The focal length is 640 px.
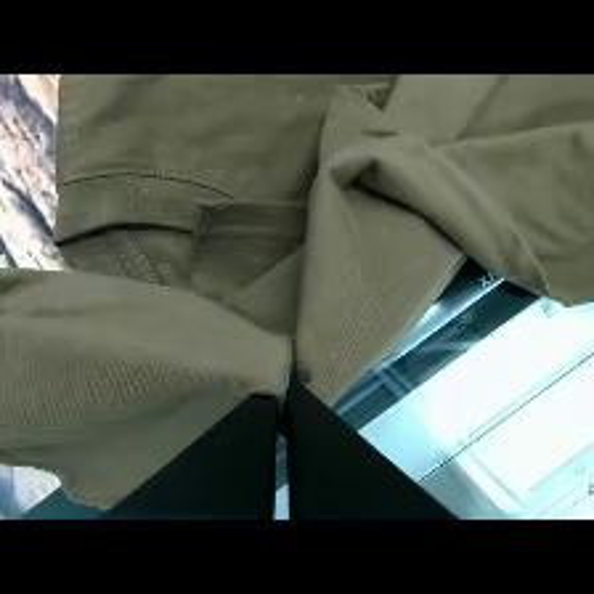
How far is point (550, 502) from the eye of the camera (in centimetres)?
31.7

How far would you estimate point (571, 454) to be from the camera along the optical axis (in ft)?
1.033

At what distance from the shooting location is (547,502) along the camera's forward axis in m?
0.317

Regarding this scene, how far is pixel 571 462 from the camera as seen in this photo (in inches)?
12.41

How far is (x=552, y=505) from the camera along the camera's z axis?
0.317 metres

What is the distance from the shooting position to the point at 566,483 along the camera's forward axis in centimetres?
31.7

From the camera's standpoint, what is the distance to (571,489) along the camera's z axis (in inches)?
12.48
